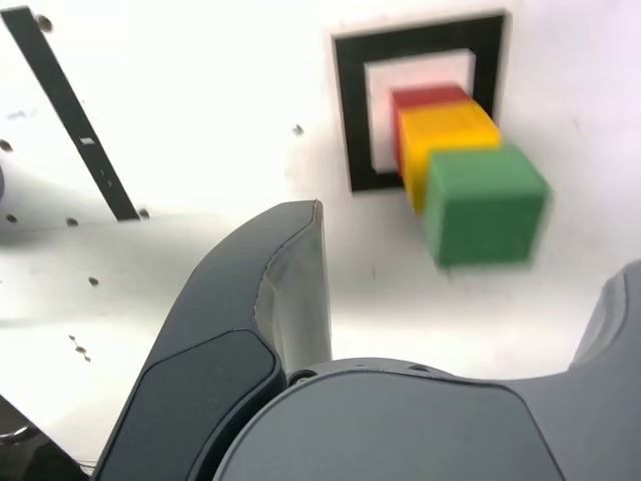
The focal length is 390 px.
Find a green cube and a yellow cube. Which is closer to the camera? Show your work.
Green cube: pixel (486, 194), depth ≈ 15.0 cm
Yellow cube: pixel (457, 125), depth ≈ 18.7 cm
Comparison: 15.0 < 18.7
Closer to the camera: green cube
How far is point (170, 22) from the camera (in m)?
0.224
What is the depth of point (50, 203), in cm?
30.8
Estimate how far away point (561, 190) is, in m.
0.275
